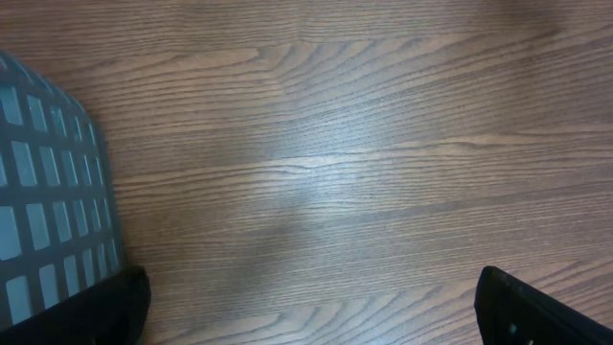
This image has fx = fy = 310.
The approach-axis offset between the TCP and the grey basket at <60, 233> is 90 mm.
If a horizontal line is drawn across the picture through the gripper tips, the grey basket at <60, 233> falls above it.
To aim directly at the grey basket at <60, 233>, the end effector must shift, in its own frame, down.
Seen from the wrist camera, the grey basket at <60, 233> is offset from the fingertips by 158 mm left.
